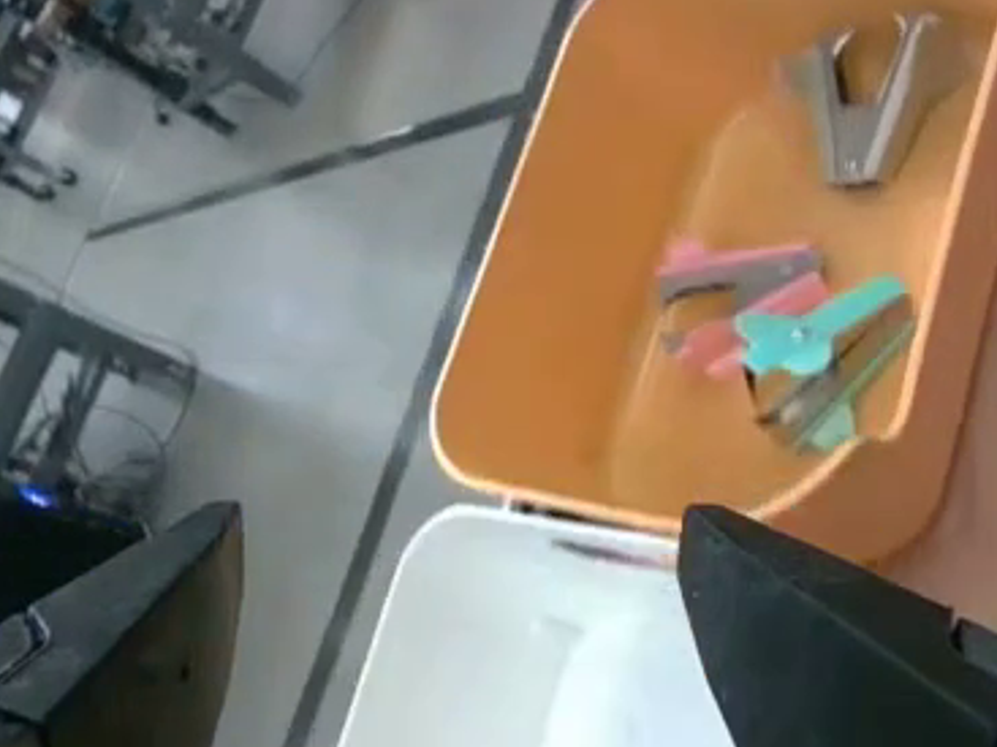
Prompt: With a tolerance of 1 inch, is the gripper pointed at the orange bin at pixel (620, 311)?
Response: nope

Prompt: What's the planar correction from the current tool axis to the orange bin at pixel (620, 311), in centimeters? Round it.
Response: right 7 centimeters; down 3 centimeters

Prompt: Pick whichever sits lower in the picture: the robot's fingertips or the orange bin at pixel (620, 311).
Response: the robot's fingertips

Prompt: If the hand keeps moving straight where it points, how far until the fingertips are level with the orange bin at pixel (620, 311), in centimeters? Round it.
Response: 23 centimeters

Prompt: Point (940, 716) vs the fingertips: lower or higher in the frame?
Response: lower

